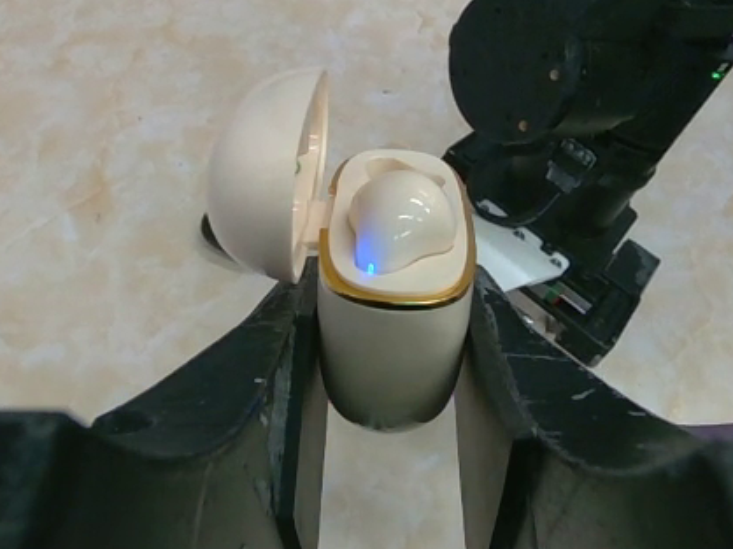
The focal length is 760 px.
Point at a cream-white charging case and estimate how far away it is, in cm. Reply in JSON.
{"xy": [395, 313], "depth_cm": 9.9}
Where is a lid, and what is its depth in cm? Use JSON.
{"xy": [265, 176], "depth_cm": 10.4}
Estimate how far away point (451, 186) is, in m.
0.113
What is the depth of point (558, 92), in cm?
25.2
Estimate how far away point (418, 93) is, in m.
0.570
